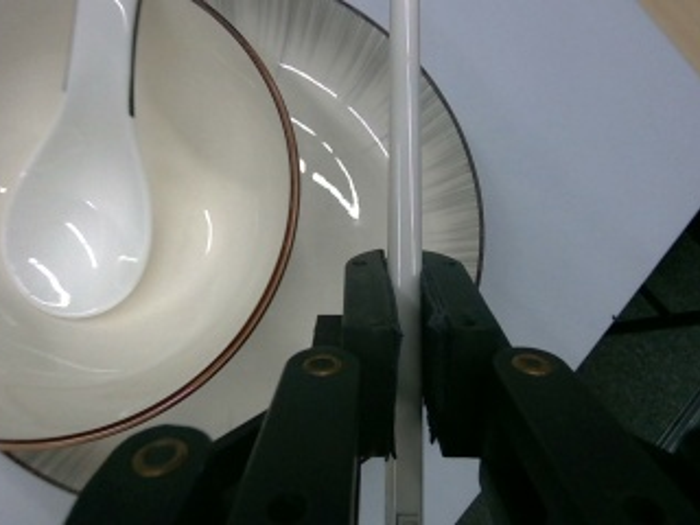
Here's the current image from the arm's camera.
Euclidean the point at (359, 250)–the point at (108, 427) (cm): 10.5
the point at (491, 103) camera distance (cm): 20.8
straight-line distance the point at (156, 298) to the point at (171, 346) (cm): 1.7
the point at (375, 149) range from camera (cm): 18.5
